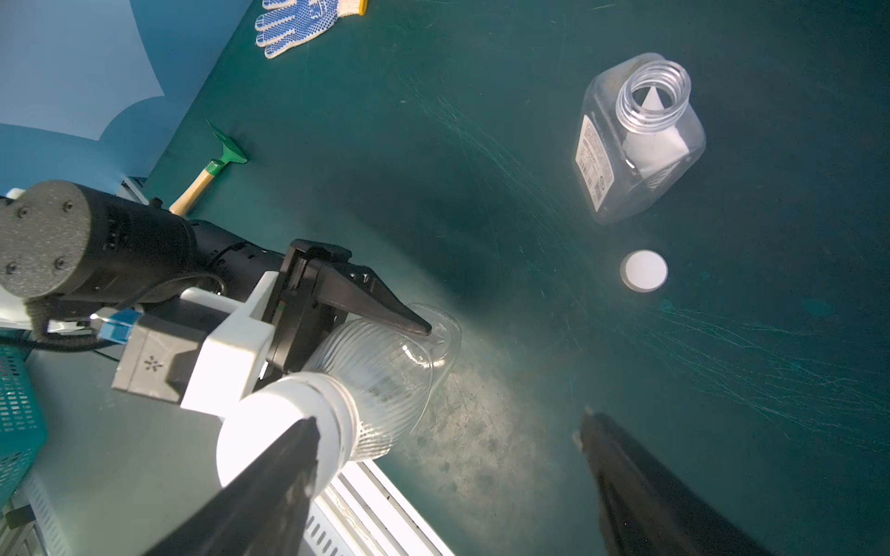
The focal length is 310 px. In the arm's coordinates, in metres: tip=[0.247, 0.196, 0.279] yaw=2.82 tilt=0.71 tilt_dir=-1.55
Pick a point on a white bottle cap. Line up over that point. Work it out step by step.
White bottle cap: pixel (644, 267)
Where the gripper would land: (519, 359)
Offset right in the image: about 0.128 m
Offset up in the image: about 0.089 m
Image right, in the arm's axes = (cos(yaw), sin(yaw)) = (cos(2.82), sin(2.82)) = (-0.949, 0.316)
Image up, in the arm's axes = (-sin(yaw), cos(yaw)) = (-0.316, -0.949)
Move = offset right * image right + offset up * image up = 0.128 * (-0.949, 0.316) + 0.089 * (-0.316, -0.949) = (-0.150, -0.044) m
New position = tip + move = (0.247, 0.196) + (-0.150, -0.044) = (0.097, 0.152) m
Length of the move = sqrt((-0.150)^2 + (-0.044)^2) = 0.156 m
Lined up to begin with (within 0.02 m)? 0.156 >= 0.02, so no
